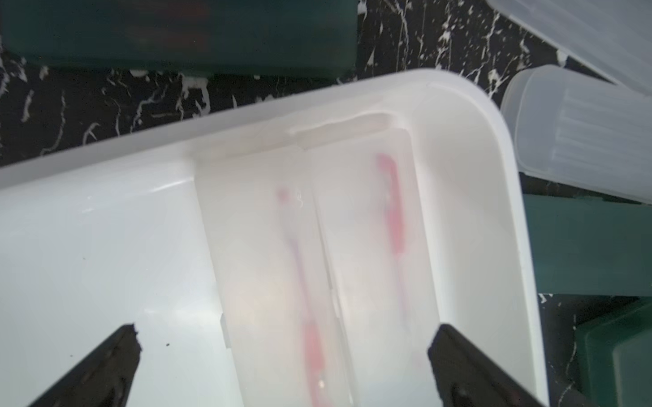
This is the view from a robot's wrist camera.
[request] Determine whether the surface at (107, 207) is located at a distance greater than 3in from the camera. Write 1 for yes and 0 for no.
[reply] 1
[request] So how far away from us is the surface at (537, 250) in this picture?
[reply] Estimated at 9.6in.
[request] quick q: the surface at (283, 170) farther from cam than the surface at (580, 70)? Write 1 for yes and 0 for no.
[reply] 0
